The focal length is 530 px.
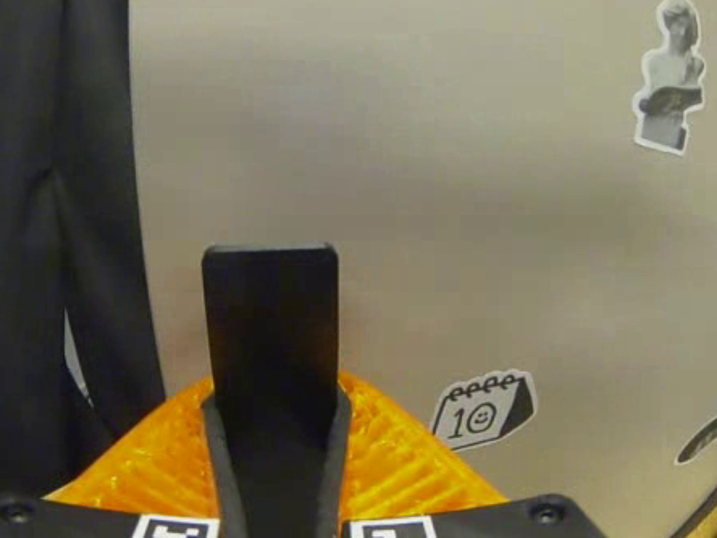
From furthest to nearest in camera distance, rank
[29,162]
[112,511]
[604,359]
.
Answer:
[29,162] > [604,359] > [112,511]

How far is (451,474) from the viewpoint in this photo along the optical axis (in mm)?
97

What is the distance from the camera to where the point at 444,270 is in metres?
0.152

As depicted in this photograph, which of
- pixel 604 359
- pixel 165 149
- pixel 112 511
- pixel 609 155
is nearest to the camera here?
pixel 112 511

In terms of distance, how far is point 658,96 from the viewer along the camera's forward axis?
144 millimetres

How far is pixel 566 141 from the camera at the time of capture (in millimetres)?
145

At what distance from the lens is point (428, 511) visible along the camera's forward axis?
0.085 m

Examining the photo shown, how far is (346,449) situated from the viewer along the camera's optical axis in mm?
108

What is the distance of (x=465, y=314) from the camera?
158mm

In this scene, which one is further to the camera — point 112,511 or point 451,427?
point 451,427

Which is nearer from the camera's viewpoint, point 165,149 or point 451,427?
point 165,149

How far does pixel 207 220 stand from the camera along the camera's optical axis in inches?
5.30

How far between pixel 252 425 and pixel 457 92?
11.4cm

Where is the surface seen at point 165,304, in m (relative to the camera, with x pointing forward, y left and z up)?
(0.138, 0.053, -0.013)

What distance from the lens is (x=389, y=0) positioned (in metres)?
0.125

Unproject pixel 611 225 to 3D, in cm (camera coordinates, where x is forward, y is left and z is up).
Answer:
(15.6, -8.3, 1.2)

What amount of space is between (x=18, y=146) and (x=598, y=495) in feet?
1.607

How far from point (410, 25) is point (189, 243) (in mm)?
92

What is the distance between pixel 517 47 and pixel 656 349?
0.136 metres

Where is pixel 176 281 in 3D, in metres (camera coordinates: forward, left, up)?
(0.137, 0.049, -0.005)

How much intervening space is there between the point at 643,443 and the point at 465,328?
121 mm

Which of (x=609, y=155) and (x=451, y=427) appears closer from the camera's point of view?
(x=609, y=155)

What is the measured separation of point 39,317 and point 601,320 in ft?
1.397
